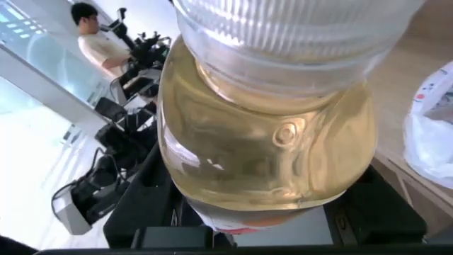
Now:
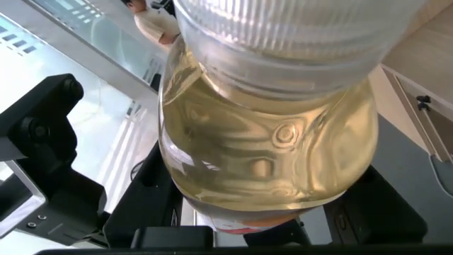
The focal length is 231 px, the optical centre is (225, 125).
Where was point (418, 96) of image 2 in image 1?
hidden
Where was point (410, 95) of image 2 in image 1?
hidden
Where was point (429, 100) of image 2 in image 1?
hidden
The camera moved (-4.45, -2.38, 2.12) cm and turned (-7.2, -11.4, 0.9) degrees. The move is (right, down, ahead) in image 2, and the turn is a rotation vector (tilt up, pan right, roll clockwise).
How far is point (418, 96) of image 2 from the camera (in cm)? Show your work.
In image 1: hidden, so can't triangulate
Depth ≈ 55.0 cm
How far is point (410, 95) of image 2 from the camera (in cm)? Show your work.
In image 1: hidden, so can't triangulate
Depth ≈ 57.7 cm
